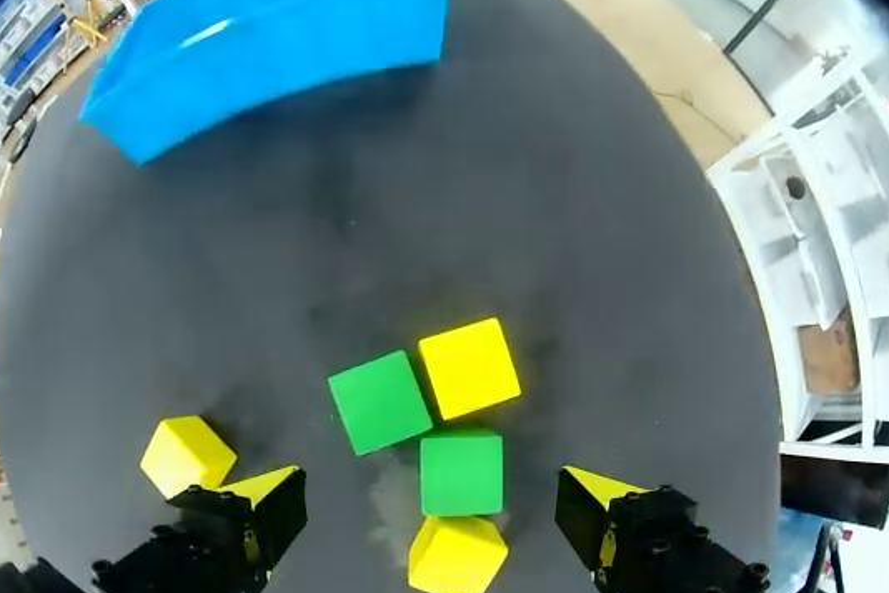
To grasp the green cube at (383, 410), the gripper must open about 0.028 m.
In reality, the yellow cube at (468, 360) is 0.029 m wide.
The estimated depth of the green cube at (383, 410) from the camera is 0.117 m.
